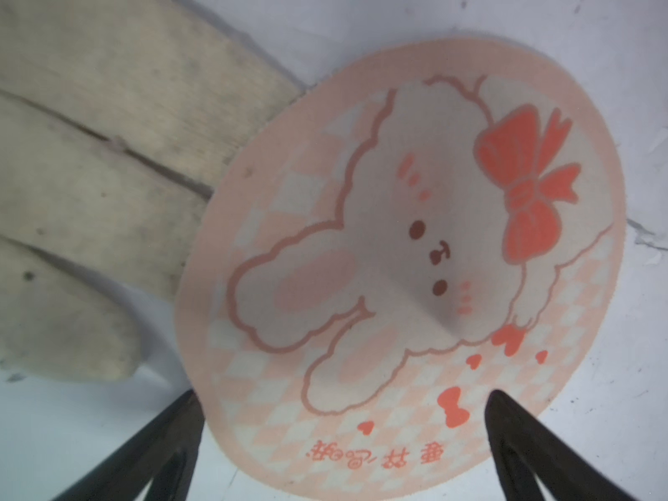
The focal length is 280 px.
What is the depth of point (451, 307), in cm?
10.4
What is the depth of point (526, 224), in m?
0.101
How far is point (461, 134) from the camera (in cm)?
8.3
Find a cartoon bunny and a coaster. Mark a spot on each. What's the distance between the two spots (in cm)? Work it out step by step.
Cartoon bunny: pixel (436, 256), depth ≈ 9.5 cm
Coaster: pixel (403, 268), depth ≈ 9.3 cm
Gap across the image ≈ 1.2 cm
Depth gap = 9.5 - 9.3 = 0.2 cm
Distance = sqrt(gap across the image^2 + depth gap^2) = sqrt(1.2^2 + 0.2^2) = 1.2 cm
